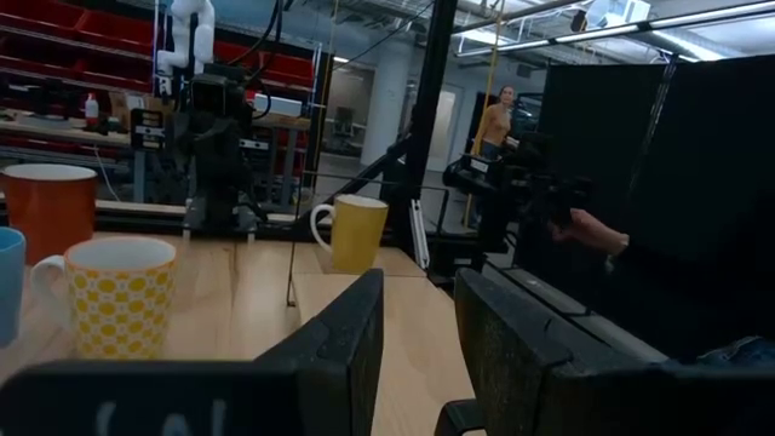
To bring the blue mug at x=12, y=237 within the gripper's grasp, should the gripper travel toward the camera image's left side? yes
Is the blue mug at x=12, y=237 closest to the left or right edge of the photo? left
Were the yellow-patterned mug at x=103, y=291 moved across to the gripper's other side, would it appear left of the gripper in the image? no
